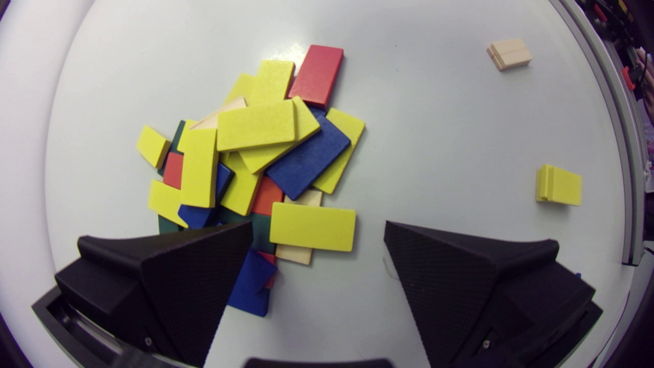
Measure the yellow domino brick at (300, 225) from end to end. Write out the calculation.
Real span ≈ 4.2 cm
Edges: (271, 222), (354, 231)
Apparent span = √((354 - 271)² + (231 - 222)²) = 83 px
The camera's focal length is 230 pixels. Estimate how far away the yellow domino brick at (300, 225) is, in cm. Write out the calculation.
Depth = focal length · real span / apparent span = 230 · 4.2 / 83 = 11.6 cm
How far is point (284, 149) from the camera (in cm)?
11.1
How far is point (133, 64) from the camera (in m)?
0.170
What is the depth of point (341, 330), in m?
0.111
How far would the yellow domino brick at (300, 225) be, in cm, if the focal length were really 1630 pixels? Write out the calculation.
Depth = focal length · real span / apparent span = 1630 · 4.2 / 83 = 82.5 cm
